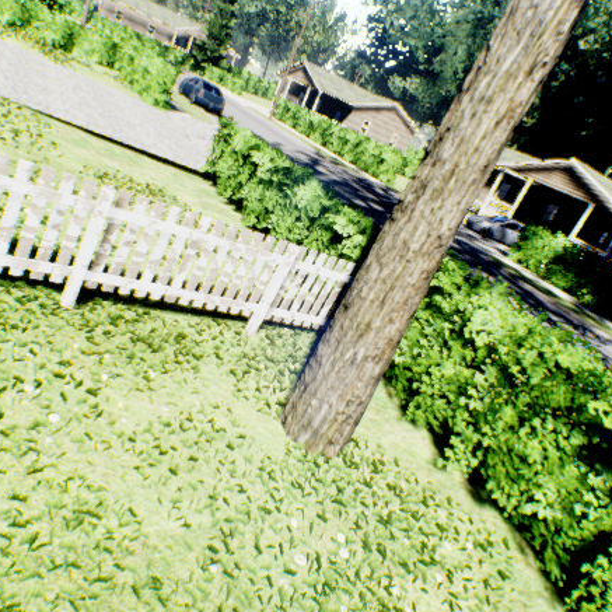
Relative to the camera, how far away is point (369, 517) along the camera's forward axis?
15.2 feet

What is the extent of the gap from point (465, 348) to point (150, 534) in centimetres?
401

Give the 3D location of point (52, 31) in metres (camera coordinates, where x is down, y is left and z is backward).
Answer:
(-15.89, 14.64, -24.44)

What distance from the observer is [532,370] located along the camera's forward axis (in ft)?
16.0

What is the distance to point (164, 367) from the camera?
510 centimetres

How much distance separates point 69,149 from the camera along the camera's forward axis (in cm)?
973

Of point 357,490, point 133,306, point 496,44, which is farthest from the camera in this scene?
point 133,306

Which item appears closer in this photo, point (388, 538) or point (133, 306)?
point (388, 538)

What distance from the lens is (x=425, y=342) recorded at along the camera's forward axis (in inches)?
241

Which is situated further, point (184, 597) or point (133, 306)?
point (133, 306)

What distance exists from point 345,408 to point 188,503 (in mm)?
1780

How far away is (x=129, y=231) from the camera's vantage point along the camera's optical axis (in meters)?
4.96

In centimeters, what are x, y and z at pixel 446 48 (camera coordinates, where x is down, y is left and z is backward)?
(-4532, -2455, -7459)

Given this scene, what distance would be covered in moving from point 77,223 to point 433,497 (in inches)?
192

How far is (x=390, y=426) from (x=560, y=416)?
6.89 ft

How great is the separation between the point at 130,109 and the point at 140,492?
1698 cm

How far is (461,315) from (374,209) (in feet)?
50.9

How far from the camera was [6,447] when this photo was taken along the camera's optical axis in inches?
133

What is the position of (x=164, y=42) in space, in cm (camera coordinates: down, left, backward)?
(-4320, 2314, -6944)

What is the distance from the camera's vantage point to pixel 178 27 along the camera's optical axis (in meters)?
65.0

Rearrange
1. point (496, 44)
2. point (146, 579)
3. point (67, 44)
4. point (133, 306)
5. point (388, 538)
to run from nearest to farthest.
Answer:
point (146, 579)
point (496, 44)
point (388, 538)
point (133, 306)
point (67, 44)

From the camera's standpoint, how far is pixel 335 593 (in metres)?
3.77

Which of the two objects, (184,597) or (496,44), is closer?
(184,597)
